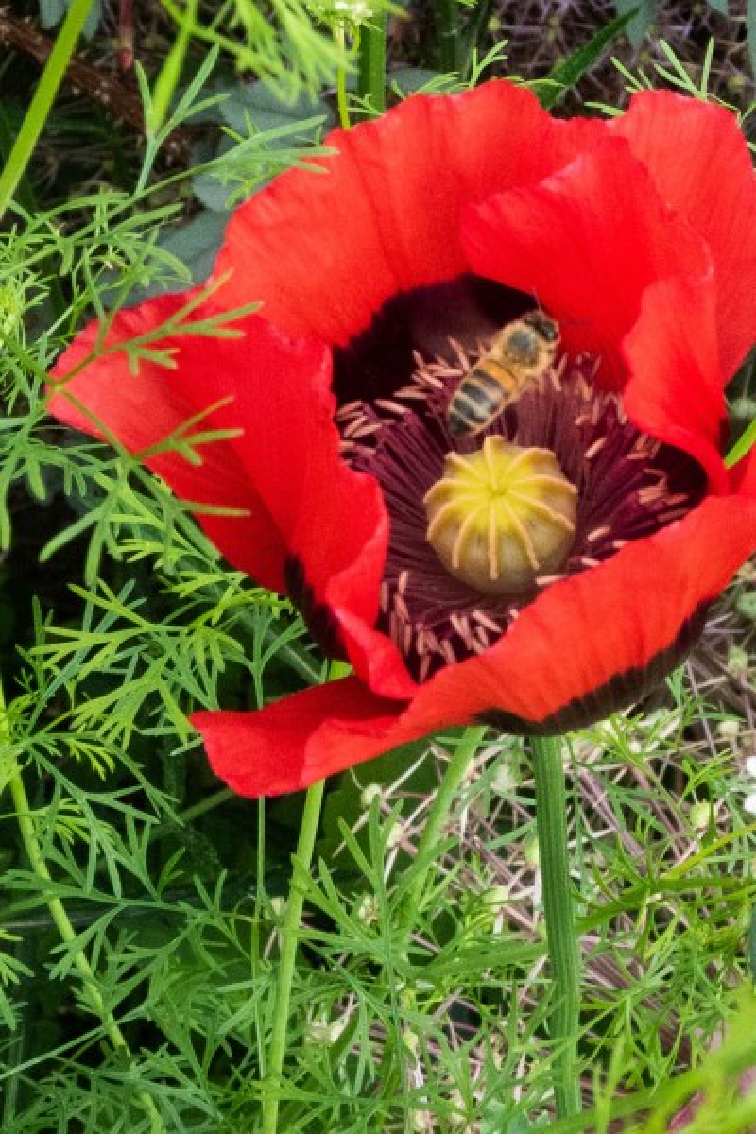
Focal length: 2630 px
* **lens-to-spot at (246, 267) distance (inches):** 9.4
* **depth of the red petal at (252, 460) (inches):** 8.9
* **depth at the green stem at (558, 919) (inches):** 9.4
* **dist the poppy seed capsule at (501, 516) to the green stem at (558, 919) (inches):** 1.5
